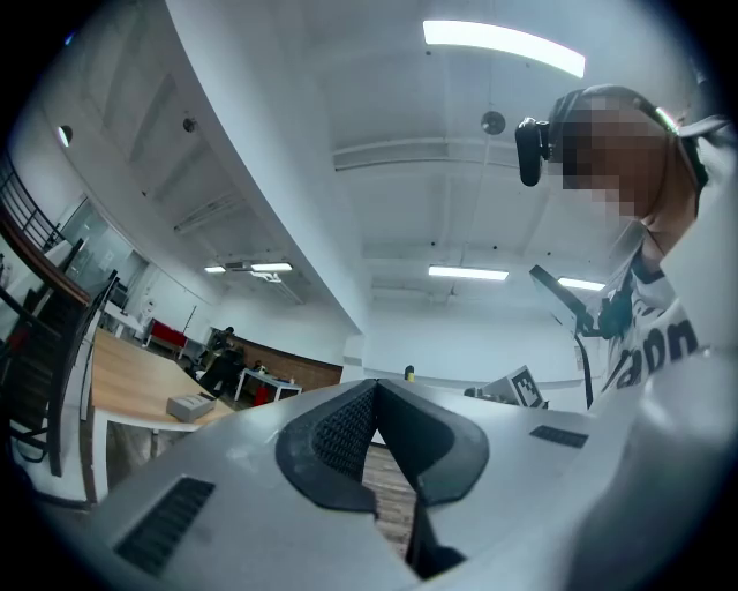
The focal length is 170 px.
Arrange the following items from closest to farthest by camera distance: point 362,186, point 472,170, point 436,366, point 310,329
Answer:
point 472,170 → point 362,186 → point 436,366 → point 310,329

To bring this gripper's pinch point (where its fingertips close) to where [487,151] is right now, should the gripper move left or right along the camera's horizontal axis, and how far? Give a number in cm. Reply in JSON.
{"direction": "right", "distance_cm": 99.0}

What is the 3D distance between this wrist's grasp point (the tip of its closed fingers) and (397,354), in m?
3.437

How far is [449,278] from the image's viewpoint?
126.87 inches

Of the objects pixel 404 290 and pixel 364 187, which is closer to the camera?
pixel 364 187

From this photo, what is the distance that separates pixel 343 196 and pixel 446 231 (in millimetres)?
1556

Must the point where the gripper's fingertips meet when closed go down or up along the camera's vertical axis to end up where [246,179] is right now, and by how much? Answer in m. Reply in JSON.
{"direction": "up", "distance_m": 0.835}

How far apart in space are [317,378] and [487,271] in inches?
146.85

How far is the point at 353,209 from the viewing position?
2.437 meters

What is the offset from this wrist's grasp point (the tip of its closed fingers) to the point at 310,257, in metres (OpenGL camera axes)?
(-0.631, 0.412, -1.559)

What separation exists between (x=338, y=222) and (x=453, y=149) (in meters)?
1.579

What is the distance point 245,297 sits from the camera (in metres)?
4.663

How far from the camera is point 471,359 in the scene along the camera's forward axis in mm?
3033

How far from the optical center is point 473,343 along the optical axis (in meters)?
3.160

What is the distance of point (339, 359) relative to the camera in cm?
357.2

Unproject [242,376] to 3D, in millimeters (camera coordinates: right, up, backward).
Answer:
(-2671, -1701, -2899)

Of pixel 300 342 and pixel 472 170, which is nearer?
pixel 472 170

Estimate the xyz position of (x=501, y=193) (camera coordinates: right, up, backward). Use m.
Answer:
(1.560, 1.231, -1.686)

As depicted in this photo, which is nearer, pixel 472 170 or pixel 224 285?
pixel 472 170

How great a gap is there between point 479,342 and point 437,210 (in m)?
2.639

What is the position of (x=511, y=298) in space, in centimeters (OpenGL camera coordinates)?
(303.3, -9.9, -326.9)

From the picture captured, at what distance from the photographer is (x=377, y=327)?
11.939ft

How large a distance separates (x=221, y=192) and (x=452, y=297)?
15.837ft

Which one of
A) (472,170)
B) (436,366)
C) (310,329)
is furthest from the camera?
(310,329)

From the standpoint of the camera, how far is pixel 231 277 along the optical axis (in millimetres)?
4577

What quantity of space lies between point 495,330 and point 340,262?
331.6 centimetres

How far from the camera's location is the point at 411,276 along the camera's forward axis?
3.421 meters
